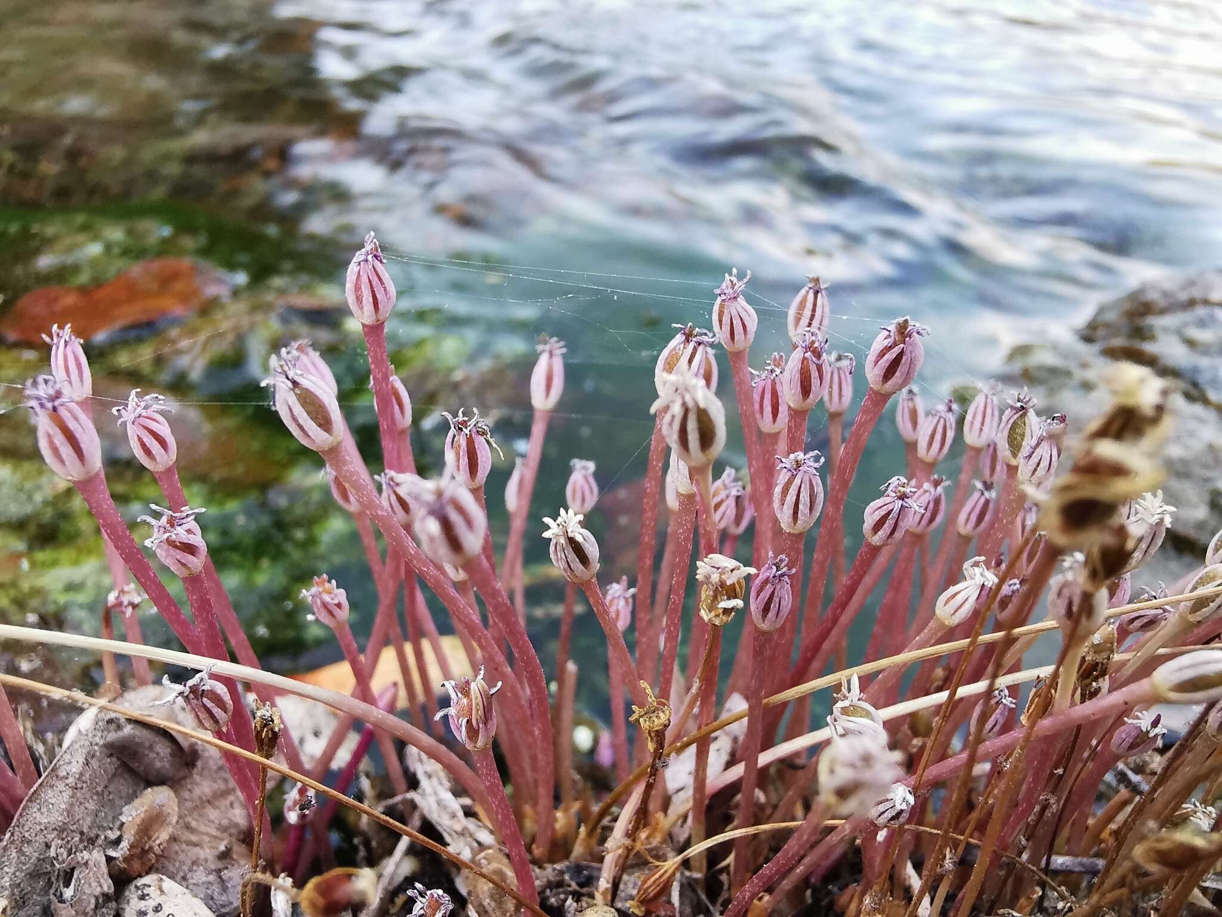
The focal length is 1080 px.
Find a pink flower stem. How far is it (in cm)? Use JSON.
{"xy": [531, 686], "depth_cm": 7.0}
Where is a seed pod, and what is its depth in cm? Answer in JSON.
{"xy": [62, 430], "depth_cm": 6.3}
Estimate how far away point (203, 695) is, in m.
0.065
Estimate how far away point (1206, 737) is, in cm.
6.0
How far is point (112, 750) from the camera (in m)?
0.074
